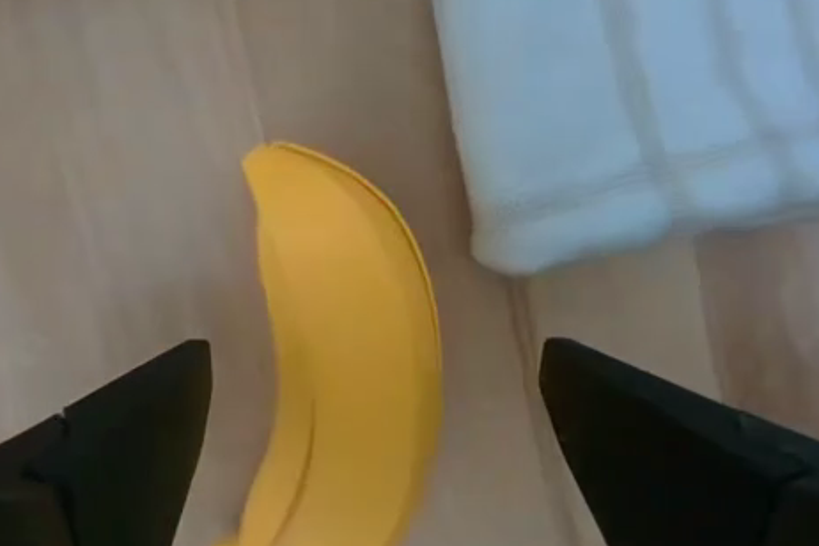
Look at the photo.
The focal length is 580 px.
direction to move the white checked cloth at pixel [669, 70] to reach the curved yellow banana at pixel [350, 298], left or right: left
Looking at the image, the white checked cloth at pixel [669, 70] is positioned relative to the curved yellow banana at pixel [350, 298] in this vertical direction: up.
